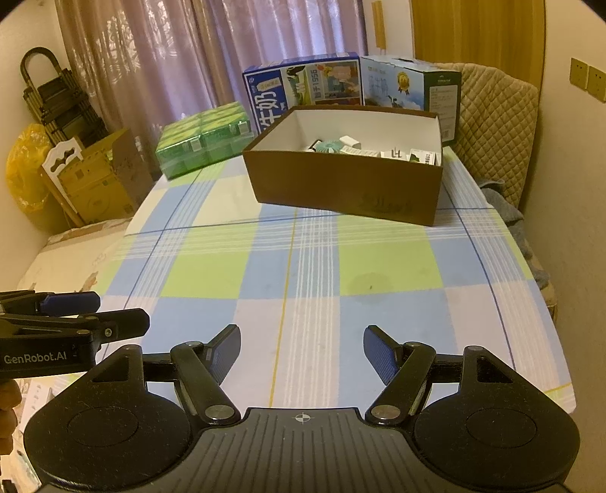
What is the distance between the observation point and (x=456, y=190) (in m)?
0.50

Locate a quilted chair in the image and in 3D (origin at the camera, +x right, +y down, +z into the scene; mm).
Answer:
(492, 125), at (597, -428, 665)

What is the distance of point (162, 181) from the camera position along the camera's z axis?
709 mm

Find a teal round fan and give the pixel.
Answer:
(328, 146)

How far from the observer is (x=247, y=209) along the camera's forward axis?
55.0cm

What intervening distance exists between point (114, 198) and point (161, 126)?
720mm

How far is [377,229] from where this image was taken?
45.8 cm

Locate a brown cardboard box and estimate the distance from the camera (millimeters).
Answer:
[349,190], 452 millimeters

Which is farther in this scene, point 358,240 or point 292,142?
point 292,142

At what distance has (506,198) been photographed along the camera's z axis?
0.82m

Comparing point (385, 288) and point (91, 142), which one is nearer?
point (385, 288)

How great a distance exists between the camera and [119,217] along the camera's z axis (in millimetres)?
1186

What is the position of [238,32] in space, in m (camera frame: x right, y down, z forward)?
(-0.348, -1.239, 1.126)

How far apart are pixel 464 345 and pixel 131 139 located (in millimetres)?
1509

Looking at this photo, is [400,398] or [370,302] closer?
[400,398]

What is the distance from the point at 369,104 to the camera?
722 mm

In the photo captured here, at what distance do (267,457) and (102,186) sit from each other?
4.742ft

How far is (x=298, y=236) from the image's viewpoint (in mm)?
477

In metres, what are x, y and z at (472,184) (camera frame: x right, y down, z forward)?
(0.357, -0.164, 0.505)

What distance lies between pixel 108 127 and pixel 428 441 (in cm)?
225.5
